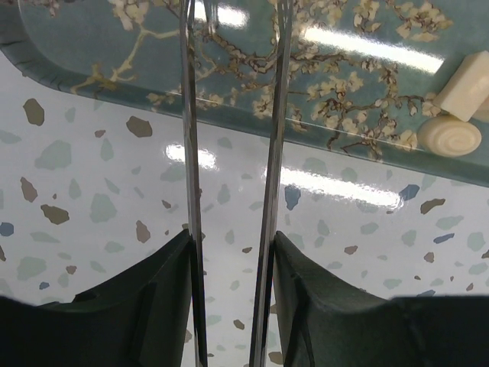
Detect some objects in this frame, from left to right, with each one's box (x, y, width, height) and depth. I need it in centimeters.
teal floral tray: [0, 0, 489, 186], 19.0 cm
cream cylindrical piece: [417, 115, 65, 43], 18.9 cm
cream cylindrical piece: [433, 51, 56, 71], 17.6 cm

